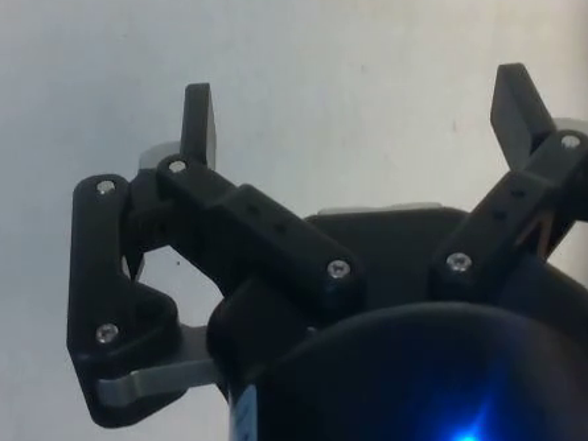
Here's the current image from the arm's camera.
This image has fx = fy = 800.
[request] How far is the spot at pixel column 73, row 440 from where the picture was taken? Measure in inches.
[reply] The spot at pixel column 73, row 440 sits about 21.7 in away.
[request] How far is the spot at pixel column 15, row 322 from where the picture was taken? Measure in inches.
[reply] The spot at pixel column 15, row 322 sits about 18.8 in away.
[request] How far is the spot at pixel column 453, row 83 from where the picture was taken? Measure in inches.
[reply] The spot at pixel column 453, row 83 sits about 15.2 in away.
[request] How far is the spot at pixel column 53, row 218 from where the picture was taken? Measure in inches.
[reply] The spot at pixel column 53, row 218 sits about 16.9 in away.
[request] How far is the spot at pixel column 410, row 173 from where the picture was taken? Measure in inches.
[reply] The spot at pixel column 410, row 173 sits about 16.4 in away.
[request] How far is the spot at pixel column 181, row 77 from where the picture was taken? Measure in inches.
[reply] The spot at pixel column 181, row 77 sits about 14.9 in away.
